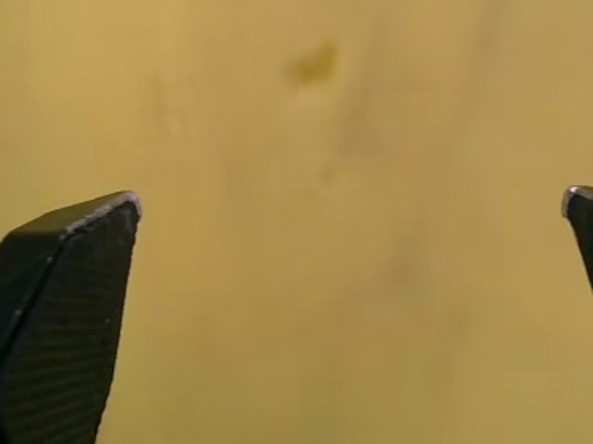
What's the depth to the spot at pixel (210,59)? 192 millimetres.
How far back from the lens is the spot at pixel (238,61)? 193 millimetres.
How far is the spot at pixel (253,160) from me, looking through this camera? 187 millimetres.
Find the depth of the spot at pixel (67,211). 88 millimetres.
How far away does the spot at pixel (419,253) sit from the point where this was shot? 182 millimetres.
